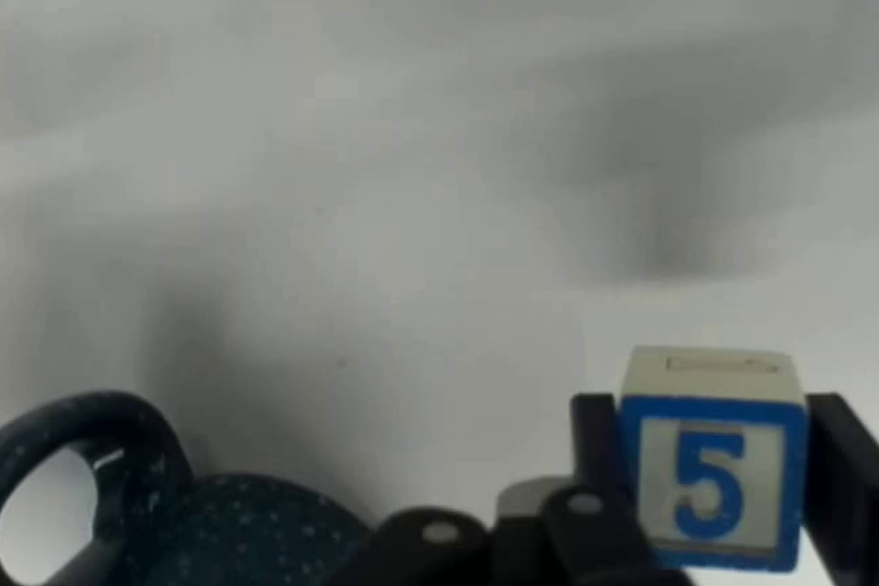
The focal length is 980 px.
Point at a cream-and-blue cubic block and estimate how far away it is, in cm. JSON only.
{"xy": [715, 486], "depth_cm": 15.6}
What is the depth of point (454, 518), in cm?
12.2
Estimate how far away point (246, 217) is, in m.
0.237
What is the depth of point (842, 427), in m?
0.151
